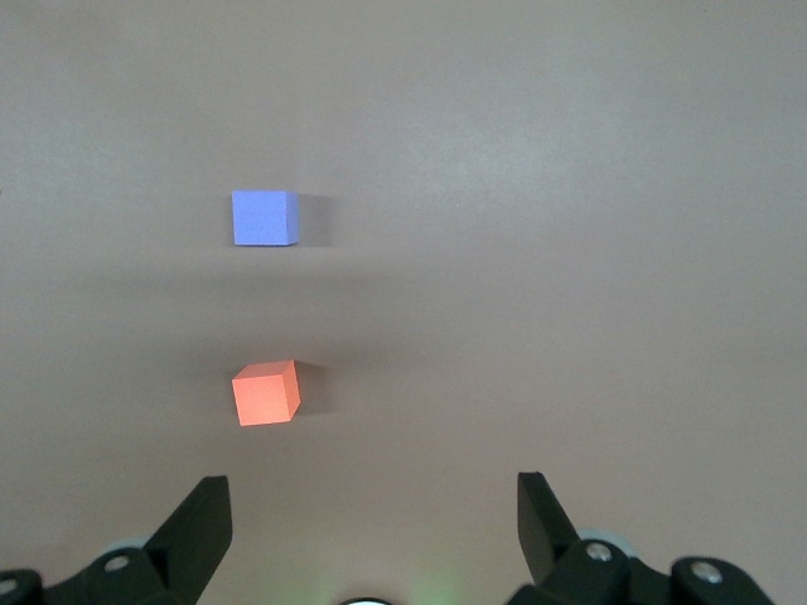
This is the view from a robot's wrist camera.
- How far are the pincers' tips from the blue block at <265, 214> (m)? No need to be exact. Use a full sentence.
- The gap between the jaw tips and the blue block at <265, 214> is about 0.44 m.
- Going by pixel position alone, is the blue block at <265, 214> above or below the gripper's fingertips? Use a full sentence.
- In the picture, the blue block at <265, 214> is above the gripper's fingertips.
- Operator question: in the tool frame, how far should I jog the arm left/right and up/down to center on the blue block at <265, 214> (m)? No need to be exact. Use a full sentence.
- To line the gripper up with the blue block at <265, 214> in its own frame, it should move 0.14 m left and 0.11 m up.
